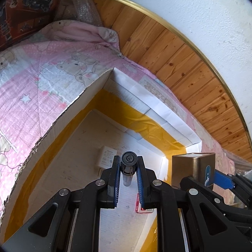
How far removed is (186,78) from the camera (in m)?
0.42

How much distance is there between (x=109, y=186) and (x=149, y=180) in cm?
3.2

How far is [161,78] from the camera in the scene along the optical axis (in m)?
0.47

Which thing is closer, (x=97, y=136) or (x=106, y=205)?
(x=106, y=205)

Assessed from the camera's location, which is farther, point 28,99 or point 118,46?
point 118,46

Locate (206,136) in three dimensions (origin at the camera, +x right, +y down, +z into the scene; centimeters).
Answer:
(41.4, 5.3, 51.5)

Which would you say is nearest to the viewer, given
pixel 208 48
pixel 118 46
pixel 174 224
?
pixel 174 224

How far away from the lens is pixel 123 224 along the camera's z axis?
173 mm

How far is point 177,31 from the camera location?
0.998 feet

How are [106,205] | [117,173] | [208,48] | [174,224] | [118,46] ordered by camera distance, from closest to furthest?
[174,224] → [106,205] → [117,173] → [208,48] → [118,46]

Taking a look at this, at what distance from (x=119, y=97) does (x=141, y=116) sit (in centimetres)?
5.3

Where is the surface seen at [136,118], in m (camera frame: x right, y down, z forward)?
(0.021, -0.014, 0.229)

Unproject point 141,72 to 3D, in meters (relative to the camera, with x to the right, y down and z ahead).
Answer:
(0.065, -0.219, 0.455)

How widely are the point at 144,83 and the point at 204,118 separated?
0.37 metres

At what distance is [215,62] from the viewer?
0.32 m

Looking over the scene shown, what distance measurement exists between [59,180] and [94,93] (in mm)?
154

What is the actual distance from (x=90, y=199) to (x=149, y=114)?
0.17m

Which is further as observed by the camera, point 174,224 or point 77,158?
point 77,158

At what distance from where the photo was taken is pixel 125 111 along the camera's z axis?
226mm

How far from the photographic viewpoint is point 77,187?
173mm

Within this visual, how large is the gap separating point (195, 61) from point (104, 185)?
1.636 feet

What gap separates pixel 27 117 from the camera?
0.578ft

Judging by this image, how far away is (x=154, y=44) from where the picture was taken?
37.9cm
